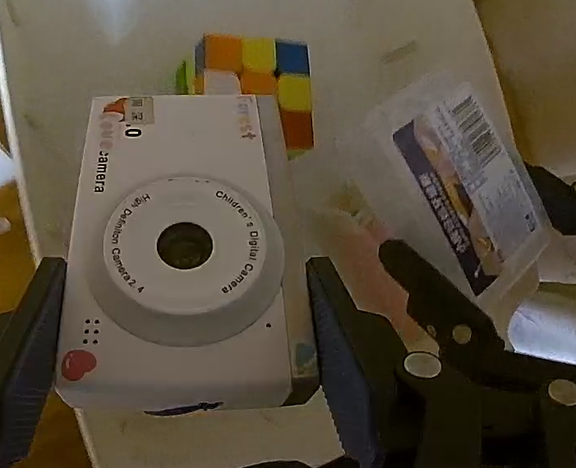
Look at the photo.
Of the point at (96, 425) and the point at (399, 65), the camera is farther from the point at (399, 65).
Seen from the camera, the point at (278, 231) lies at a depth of 4.6 inches.
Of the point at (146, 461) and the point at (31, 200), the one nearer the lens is the point at (31, 200).
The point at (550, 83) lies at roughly 13.9 inches from the camera.
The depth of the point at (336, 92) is 12.1 inches.
